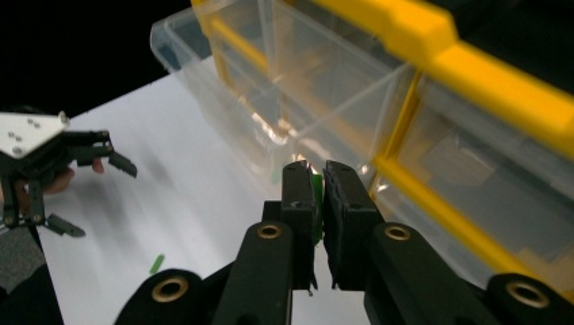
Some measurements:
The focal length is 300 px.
does pixel <535, 262> sit closer to the lens than pixel <389, 253> does
Return JSON.
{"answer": false}
Give me the range from the camera to pixel <366, 64>. (in m) Roughly is fine. Return JSON.
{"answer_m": 0.15}
Find the distance between pixel <176, 174> and the camera. (in m) Roughly is fine. Return JSON.
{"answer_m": 0.47}
Where along the depth axis is pixel <179, 190>, counting from the camera in m? Roughly is fine. Return JSON.
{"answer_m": 0.45}
Could you work out the distance between pixel <389, 253> and pixel <224, 161> in m? Roughly is fine. Return JSON.
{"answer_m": 0.43}
How far into the scene is pixel <188, 220>, counting from the camera in m? Roughly is fine. Return JSON.
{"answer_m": 0.42}
distance camera pixel <224, 161>
(in m) Roughly is fine. Return JSON.
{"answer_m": 0.48}
